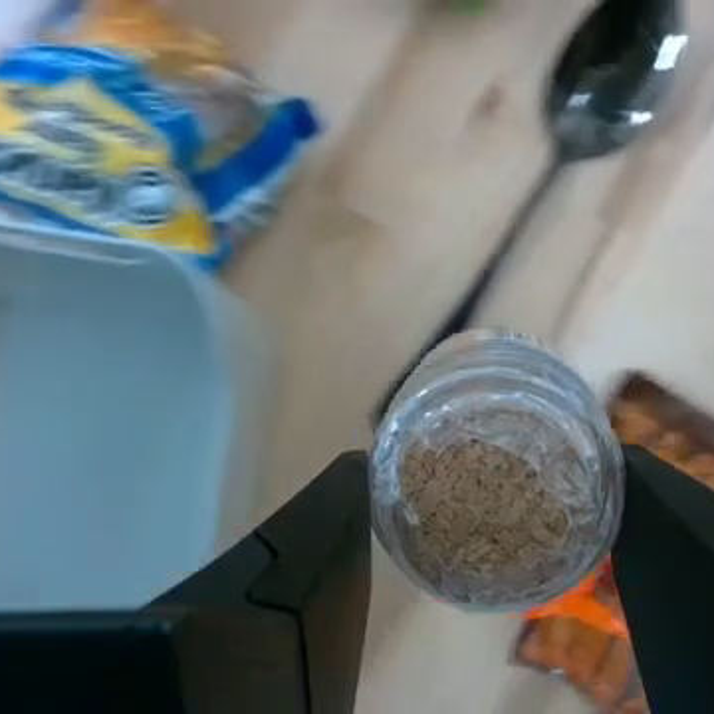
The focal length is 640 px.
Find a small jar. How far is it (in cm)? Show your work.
Position in the image: (496, 457)
Endpoints: (403, 385), (589, 572)
Span in pixels = √((589 - 403)² + (572 - 385)²) = 264 px
True span ≈ 3.7 cm
Distance from the camera = focal length × true span / span in pixels = 640 × 3.7 / 264 = 9.0 cm
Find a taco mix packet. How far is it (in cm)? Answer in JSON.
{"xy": [110, 131], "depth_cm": 21.9}
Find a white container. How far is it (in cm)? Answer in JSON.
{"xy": [30, 383], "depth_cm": 27.8}
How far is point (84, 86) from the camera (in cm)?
22.6
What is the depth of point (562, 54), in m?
0.26
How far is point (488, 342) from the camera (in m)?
0.10
